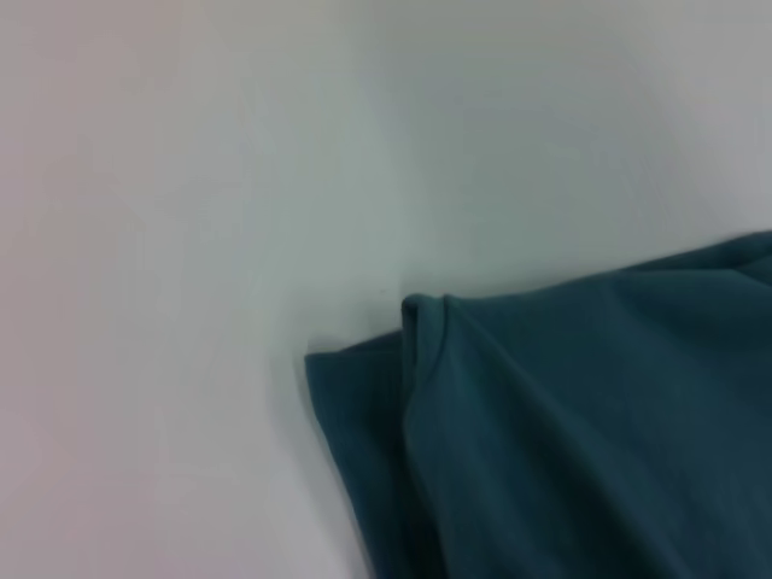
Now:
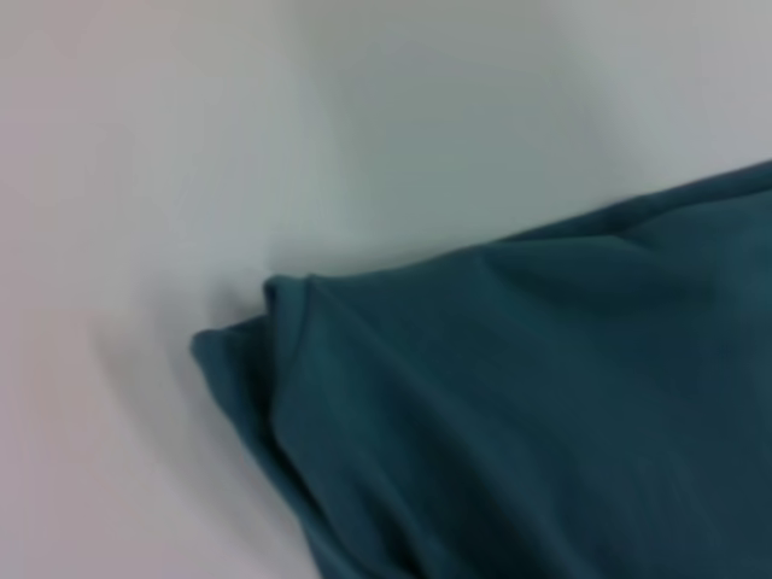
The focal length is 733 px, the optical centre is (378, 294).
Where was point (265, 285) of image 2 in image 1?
[404, 303]
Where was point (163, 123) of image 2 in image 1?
[308, 152]
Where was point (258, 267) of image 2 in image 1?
[392, 288]
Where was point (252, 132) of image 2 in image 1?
[387, 161]
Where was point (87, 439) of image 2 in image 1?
[241, 438]
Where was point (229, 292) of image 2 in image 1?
[366, 309]
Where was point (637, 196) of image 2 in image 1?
[754, 232]
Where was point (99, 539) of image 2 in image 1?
[251, 532]
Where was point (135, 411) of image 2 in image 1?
[283, 415]
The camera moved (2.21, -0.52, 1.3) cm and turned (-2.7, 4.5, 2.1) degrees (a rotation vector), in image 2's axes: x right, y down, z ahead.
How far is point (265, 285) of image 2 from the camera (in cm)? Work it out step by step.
Match in image 1: (404, 303)
Lens distortion: small
Without the rotation = (404, 303) rotated by (2.7, -4.5, -2.1) degrees = (346, 269)
Shift in x = 346 - 265 = 81 px
Pixels from centre = 346 - 378 = -32 px
Depth = (focal length * move right - pixels from centre * move ahead) / shift = (733 * 2.21 - (-32) * 1.3) / 81 = (1619.93 - (-41.6)) / 81 = 1661.53 / 81 = 20.5 cm
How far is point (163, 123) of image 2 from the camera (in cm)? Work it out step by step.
Match in image 1: (308, 152)
Lens distortion: small
Without the rotation = (308, 152) rotated by (2.7, -4.5, -2.1) degrees = (242, 118)
Shift in x = 242 - 163 = 79 px
Pixels from centre = 242 - 378 = -136 px
Depth = (focal length * move right - pixels from centre * move ahead) / shift = (733 * 2.21 - (-136) * 1.3) / 79 = (1619.93 - (-176.8)) / 79 = 1796.73 / 79 = 22.7 cm
